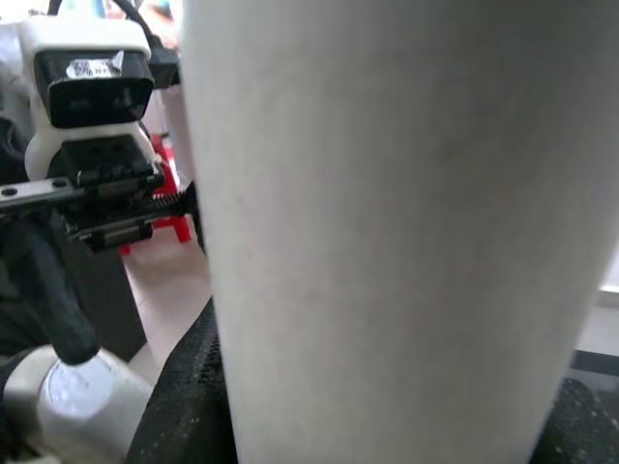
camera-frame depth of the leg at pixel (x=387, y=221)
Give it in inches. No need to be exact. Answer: 2 in.
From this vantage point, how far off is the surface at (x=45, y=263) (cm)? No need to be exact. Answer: 16 cm.
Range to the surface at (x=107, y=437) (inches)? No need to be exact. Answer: 11 in.
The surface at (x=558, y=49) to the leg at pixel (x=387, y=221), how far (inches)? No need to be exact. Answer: 1 in.
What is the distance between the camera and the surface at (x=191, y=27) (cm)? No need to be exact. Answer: 4 cm.
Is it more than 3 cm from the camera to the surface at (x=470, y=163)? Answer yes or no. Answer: Yes.
